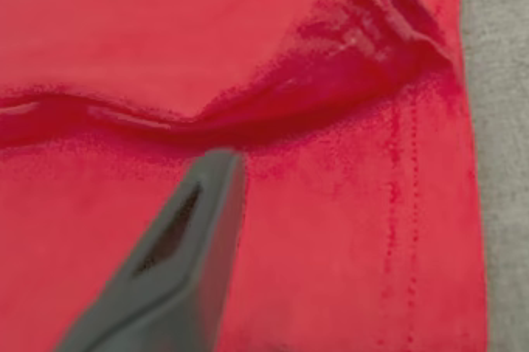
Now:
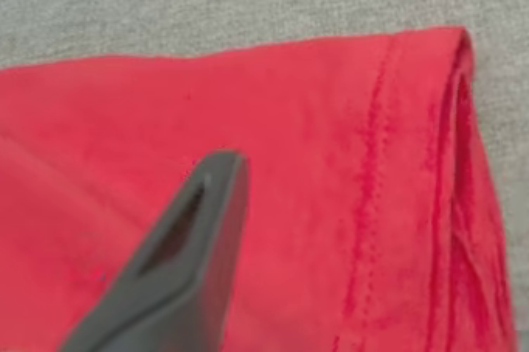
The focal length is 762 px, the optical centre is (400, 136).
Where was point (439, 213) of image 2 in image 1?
moved
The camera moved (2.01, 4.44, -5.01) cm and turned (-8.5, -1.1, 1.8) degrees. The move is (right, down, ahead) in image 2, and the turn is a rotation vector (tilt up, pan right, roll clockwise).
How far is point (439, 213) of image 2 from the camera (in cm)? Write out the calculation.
Match in image 1: it moved, so can't triangulate
Depth by eye ≈ 14.7 cm
